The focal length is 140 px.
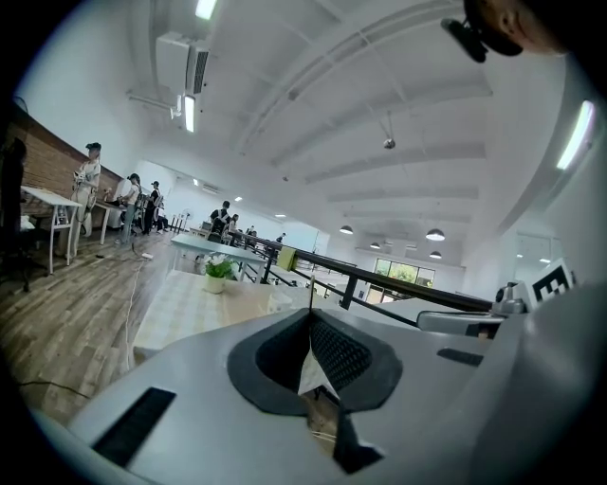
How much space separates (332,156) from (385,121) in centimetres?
117.9

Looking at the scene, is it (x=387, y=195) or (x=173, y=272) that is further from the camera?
(x=387, y=195)

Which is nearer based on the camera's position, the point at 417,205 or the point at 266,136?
the point at 266,136

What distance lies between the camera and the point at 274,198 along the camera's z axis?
3.413 meters

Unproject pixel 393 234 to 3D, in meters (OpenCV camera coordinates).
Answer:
(2.813, -0.233, 4.083)

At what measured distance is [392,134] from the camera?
4.984 feet

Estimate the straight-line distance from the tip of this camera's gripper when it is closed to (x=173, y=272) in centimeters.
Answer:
60.1

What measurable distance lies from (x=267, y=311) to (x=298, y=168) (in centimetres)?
330.9

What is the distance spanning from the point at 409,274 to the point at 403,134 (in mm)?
3816

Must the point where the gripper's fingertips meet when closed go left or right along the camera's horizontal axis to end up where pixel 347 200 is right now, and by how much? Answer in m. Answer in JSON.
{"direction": "right", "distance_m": 1.135}

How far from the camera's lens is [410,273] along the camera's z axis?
3721 millimetres

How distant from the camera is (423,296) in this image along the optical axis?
456 millimetres

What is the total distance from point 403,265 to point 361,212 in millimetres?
2105

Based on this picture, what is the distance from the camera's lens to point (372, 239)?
430.2cm

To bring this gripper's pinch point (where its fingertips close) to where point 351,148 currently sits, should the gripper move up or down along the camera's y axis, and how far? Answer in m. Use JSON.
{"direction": "up", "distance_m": 1.656}

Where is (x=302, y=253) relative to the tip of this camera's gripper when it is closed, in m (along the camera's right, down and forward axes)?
(-0.022, 0.043, 1.070)

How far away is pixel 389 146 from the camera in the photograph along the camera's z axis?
4.097 ft

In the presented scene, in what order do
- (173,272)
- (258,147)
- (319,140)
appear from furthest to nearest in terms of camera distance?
(258,147) → (319,140) → (173,272)

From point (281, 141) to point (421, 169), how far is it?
8.383 ft

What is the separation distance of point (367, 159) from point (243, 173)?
2575 mm

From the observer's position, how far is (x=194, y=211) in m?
3.416

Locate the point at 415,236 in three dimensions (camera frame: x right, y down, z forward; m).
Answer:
(3.462, -0.170, 3.766)

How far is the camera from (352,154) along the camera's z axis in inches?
89.26

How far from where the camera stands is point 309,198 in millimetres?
3852

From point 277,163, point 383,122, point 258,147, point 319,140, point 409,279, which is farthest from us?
point 409,279

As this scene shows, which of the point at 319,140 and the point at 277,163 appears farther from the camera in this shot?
the point at 277,163

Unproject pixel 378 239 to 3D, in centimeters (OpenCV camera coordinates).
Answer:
(239.5, -8.5, 426.0)
